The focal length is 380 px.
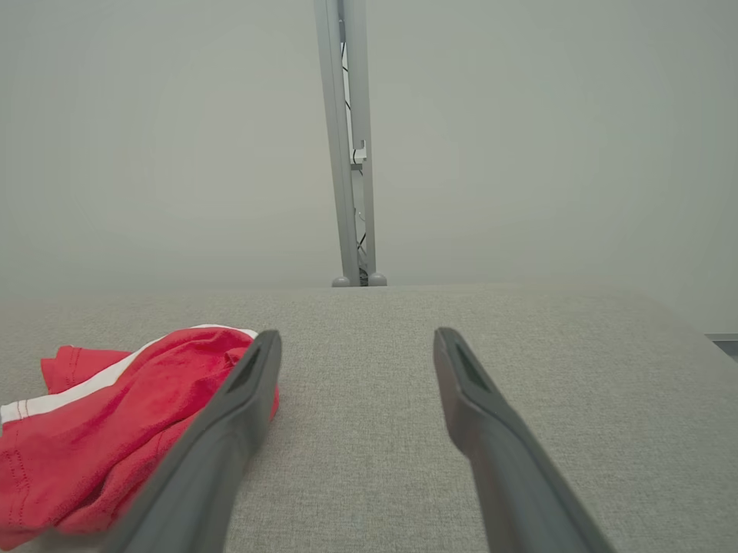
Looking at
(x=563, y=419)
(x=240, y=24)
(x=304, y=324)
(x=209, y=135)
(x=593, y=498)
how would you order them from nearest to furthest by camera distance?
1. (x=593, y=498)
2. (x=563, y=419)
3. (x=304, y=324)
4. (x=240, y=24)
5. (x=209, y=135)

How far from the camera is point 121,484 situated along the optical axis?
18.7 cm

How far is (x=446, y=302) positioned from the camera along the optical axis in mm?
448

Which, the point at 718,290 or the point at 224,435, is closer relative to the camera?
the point at 224,435

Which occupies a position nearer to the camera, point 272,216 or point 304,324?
point 304,324

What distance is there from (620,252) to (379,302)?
585mm

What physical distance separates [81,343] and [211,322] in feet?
0.448

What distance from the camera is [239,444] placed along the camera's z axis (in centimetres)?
7.4

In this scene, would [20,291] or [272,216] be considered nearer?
[272,216]

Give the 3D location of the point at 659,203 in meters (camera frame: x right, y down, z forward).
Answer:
(0.540, -0.136, 0.726)

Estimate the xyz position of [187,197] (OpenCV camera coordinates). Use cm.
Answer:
(-35.1, -15.4, 73.0)

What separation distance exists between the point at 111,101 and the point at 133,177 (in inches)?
5.16

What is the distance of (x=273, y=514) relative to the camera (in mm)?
217

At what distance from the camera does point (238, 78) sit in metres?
0.651

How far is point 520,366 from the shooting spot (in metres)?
0.334

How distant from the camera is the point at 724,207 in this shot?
2.369ft

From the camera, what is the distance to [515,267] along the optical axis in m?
0.793

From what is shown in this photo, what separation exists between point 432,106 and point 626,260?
494 millimetres

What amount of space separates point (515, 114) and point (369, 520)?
67.1cm

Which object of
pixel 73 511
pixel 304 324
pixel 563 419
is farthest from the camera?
pixel 304 324

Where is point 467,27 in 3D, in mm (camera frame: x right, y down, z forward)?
(153, -390, 624)

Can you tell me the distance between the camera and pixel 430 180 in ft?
2.381

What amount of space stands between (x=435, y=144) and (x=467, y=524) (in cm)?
62.1
